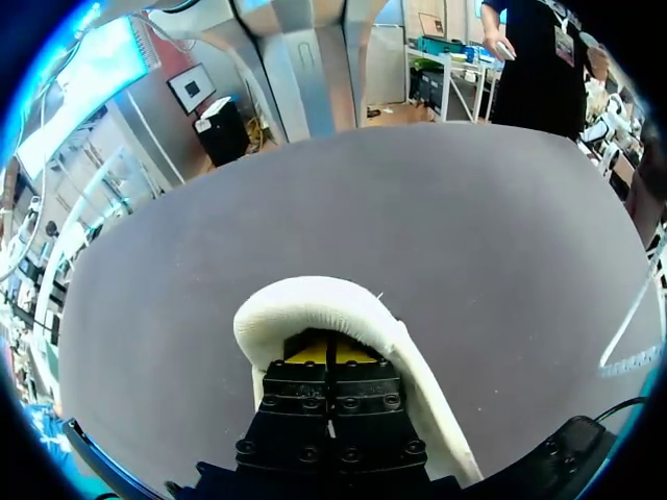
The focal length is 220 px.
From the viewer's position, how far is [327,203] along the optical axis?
0.783 feet

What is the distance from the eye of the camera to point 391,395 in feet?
0.200

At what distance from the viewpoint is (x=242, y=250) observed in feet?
0.737

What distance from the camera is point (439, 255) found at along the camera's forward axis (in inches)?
7.26

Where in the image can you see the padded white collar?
[312,298]

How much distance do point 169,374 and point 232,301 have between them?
4.56 inches

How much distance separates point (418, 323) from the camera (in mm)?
157

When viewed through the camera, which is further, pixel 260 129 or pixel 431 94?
pixel 260 129

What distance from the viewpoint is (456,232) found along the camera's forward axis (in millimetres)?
193

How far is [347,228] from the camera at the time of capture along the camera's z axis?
0.216m

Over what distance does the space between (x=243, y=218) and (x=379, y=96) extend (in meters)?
2.435

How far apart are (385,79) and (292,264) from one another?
246.4cm

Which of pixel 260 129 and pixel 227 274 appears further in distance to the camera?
pixel 260 129

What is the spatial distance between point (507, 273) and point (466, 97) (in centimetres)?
204.1

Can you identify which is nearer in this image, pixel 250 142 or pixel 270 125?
pixel 270 125

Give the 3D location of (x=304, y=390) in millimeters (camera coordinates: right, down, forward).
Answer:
(-9, 46, 64)

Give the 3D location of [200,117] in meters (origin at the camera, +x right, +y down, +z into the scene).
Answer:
(-1.065, -1.120, 1.294)

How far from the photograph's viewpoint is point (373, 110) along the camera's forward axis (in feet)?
6.170
